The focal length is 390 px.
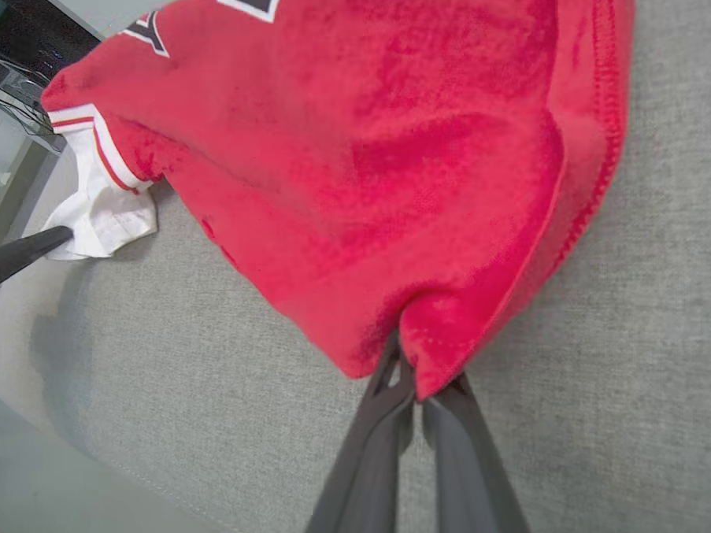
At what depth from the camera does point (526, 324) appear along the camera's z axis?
0.110 meters

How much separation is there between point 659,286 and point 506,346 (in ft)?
0.146

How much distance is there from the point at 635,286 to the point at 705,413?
0.036 meters

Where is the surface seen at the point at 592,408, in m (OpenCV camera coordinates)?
(0.063, 0.038, 0.093)

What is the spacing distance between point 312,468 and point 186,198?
15.7 cm

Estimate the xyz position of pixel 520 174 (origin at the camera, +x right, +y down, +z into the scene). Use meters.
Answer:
(0.048, -0.027, 0.110)

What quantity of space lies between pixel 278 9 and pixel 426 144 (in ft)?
0.221

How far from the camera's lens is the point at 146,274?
0.872ft

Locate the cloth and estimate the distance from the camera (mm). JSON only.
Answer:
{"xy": [413, 182], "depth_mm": 136}

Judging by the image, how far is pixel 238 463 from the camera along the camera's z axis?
0.165 meters

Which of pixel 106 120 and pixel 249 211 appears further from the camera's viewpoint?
pixel 106 120

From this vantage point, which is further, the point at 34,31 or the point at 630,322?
the point at 34,31

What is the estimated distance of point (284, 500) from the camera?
14.6 cm

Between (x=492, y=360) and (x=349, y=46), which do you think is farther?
(x=349, y=46)

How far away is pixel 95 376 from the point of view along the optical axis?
270mm

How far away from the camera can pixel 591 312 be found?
0.330 ft

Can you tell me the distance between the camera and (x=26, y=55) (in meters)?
1.387

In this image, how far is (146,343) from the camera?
9.48 inches
